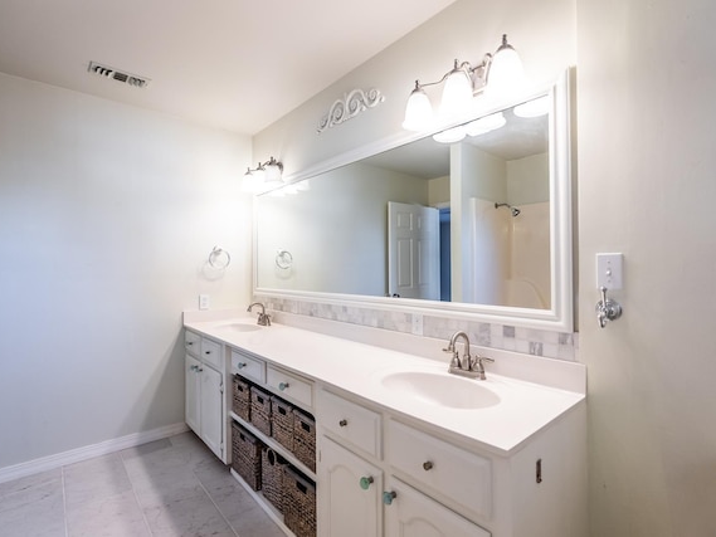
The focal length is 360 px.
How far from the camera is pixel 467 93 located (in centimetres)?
145

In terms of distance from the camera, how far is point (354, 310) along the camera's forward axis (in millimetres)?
2120

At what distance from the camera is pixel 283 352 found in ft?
5.96

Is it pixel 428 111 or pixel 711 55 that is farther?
pixel 428 111

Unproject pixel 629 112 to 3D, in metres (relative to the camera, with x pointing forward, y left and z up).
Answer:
(1.11, -0.83, 0.48)

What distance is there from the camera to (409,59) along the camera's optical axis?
5.82 feet

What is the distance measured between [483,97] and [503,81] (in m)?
0.14

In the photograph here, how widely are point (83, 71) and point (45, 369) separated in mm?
1801

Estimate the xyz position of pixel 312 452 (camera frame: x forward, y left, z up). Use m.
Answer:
(1.49, 0.18, -0.75)

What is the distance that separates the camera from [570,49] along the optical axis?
1.25 metres

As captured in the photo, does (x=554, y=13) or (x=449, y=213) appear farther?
(x=449, y=213)

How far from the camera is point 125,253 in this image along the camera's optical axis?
8.33ft

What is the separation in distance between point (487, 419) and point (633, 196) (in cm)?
81

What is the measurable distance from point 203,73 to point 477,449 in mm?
2364

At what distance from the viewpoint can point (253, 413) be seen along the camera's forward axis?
1.91m

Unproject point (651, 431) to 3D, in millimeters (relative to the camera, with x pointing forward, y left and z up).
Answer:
(1066, -869, -485)

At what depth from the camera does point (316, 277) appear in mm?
2470

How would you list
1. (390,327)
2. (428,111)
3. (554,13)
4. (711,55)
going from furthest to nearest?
(390,327), (428,111), (554,13), (711,55)

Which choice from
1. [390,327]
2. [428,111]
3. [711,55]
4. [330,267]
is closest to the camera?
[711,55]

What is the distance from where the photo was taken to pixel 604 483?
1.16 metres

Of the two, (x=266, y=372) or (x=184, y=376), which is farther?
(x=184, y=376)

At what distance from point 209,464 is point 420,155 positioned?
7.35ft

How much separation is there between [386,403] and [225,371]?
132cm
